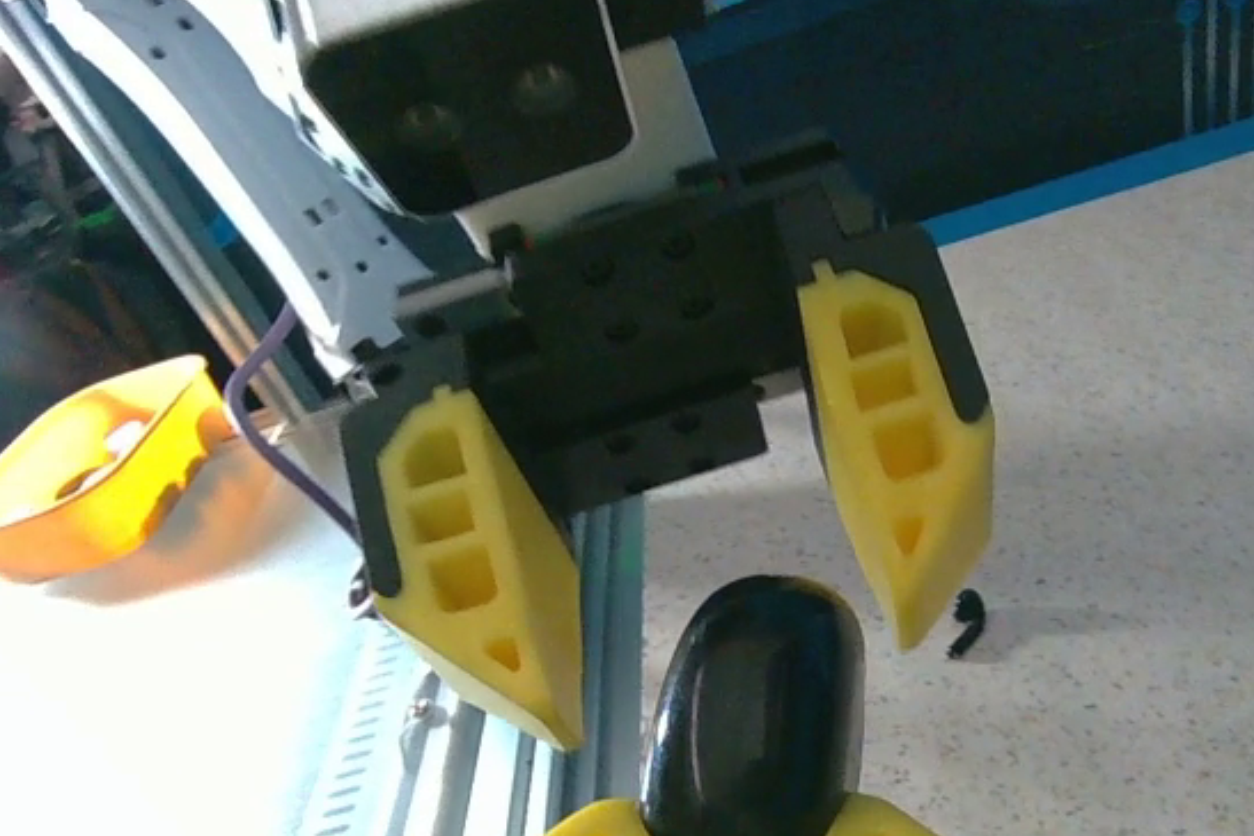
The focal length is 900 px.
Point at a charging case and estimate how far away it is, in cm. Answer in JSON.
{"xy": [755, 736], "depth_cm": 8.5}
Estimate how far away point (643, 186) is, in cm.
18.0
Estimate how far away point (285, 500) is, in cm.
69.9
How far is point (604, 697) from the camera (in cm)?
43.3
